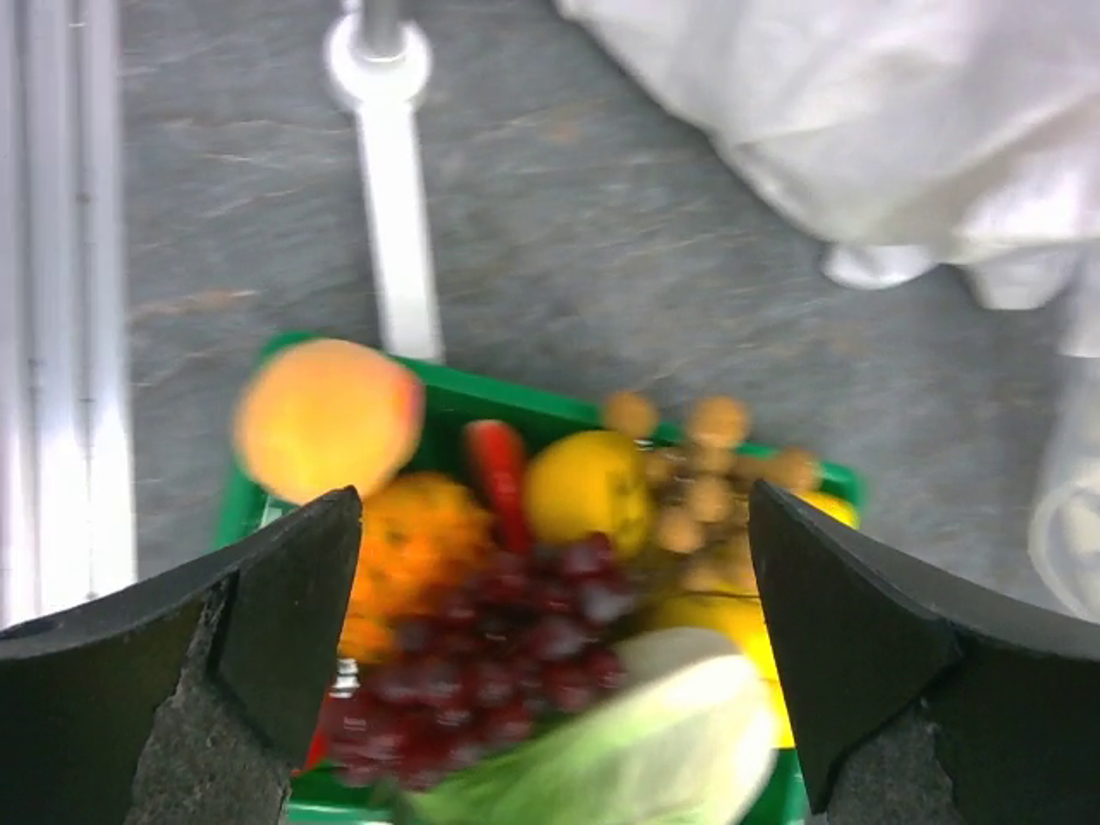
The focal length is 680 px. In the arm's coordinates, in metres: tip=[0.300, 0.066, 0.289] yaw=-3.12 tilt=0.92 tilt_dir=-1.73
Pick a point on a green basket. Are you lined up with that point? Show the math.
Green basket: pixel (459, 396)
Where the gripper would land if it went straight down: (455, 455)
Error right in the picture ≈ -0.001 m
Error up in the picture ≈ 0.034 m
Picture right, in the arm's axes = (cos(yaw), sin(yaw)) = (cos(-3.12), sin(-3.12)) = (-1.000, -0.022)
Picture up, in the arm's axes = (-sin(yaw), cos(yaw)) = (0.022, -1.000)
Move = error right × picture right + error up × picture up = -0.001 × (-1.000, -0.022) + 0.034 × (0.022, -1.000) = (0.002, -0.034) m
New position = tip + move = (0.300, 0.066) + (0.002, -0.034) = (0.302, 0.032) m
Length of the move = √(0.002² + (-0.034)²) = 0.034 m
Lined up (within 0.02 m)? 0.034 ≥ 0.02, so no
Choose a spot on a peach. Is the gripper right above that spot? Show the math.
Peach: pixel (330, 413)
Where the gripper would land if it went straight down: (455, 455)
Error right in the picture ≈ -0.063 m
Error up in the picture ≈ 0.023 m
Picture right, in the arm's axes = (cos(yaw), sin(yaw)) = (cos(-3.12), sin(-3.12)) = (-1.000, -0.022)
Picture up, in the arm's axes = (-sin(yaw), cos(yaw)) = (0.022, -1.000)
Move = error right × picture right + error up × picture up = -0.063 × (-1.000, -0.022) + 0.023 × (0.022, -1.000) = (0.064, -0.022) m
New position = tip + move = (0.300, 0.066) + (0.064, -0.022) = (0.364, 0.044) m
Length of the move = √(0.064² + (-0.022)²) = 0.068 m
Lined up (within 0.02 m)? 0.068 ≥ 0.02, so no
